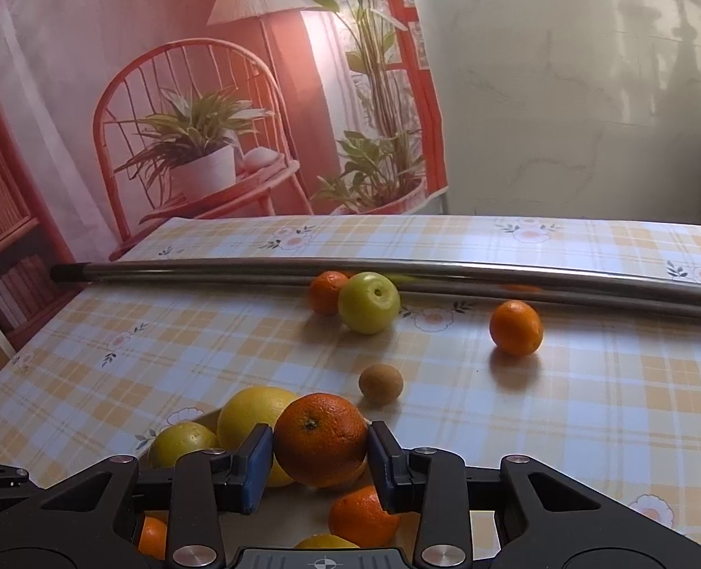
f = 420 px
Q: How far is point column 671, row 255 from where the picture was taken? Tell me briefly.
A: Point column 671, row 255 is at a depth of 33.3 cm.
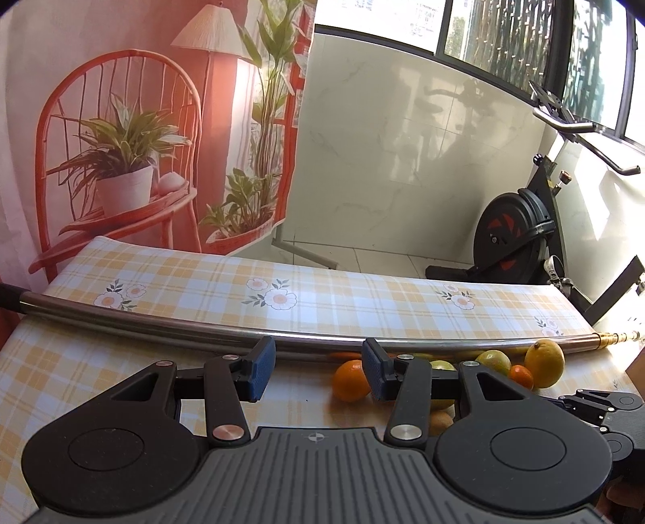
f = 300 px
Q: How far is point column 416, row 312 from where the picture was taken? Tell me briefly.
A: Point column 416, row 312 is at a depth of 37.8 cm.
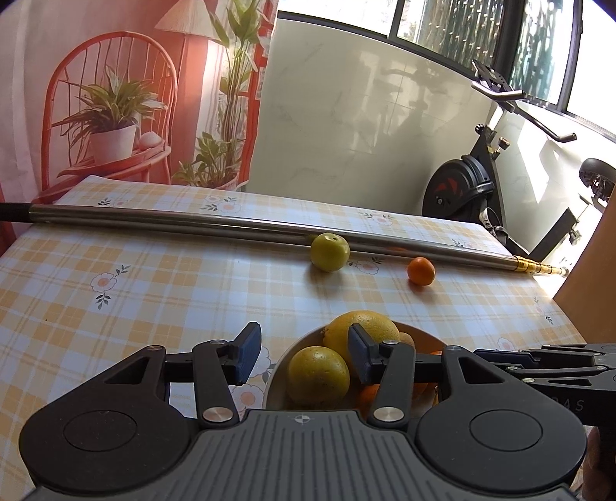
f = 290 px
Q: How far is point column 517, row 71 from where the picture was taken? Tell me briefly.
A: Point column 517, row 71 is at a depth of 117.6 cm.
